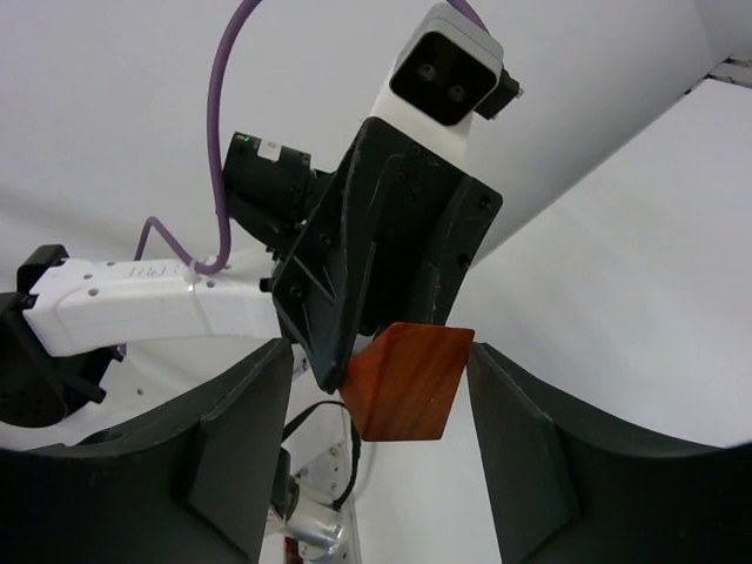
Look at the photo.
1. Determine whether the reddish-brown block is narrower than 6.5 centimeters. Write 1 for yes and 0 for no.
1
2. What's the depth of the reddish-brown block in this frame, in cm? No need to be exact. Number only.
15
